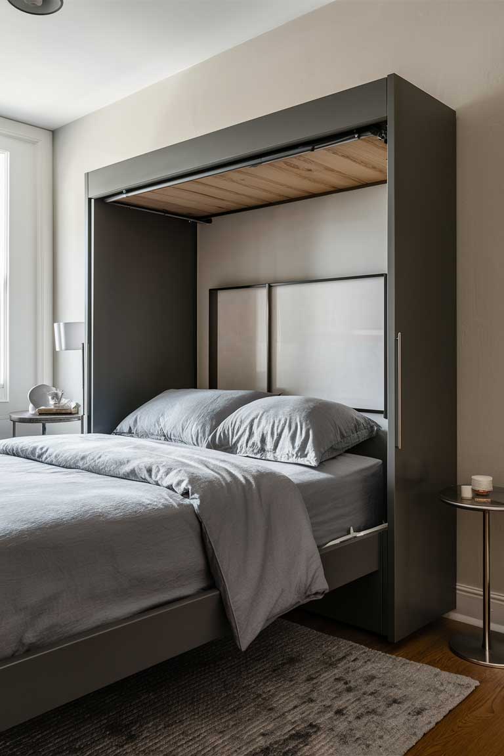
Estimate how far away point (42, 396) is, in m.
4.211
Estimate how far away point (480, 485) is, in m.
2.344
